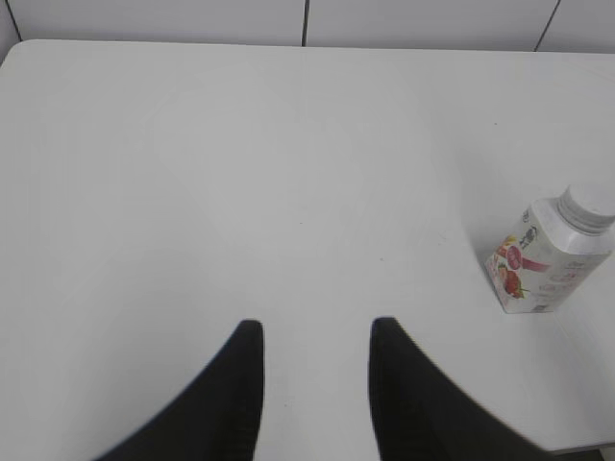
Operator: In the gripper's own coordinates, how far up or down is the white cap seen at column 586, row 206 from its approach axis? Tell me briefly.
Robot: It's 0.041m down.
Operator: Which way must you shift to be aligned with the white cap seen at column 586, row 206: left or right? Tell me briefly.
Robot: The white cap seen at column 586, row 206? right.
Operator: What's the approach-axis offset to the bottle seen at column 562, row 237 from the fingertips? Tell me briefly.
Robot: Roughly 0.227m.
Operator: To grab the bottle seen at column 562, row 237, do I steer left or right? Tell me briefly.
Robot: I'm going with right.
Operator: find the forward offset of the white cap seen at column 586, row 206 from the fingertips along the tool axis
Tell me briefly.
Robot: Estimated 0.225m.
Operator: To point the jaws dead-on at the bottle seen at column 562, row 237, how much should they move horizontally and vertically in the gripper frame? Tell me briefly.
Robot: Shift 0.186m right and 0.067m down.
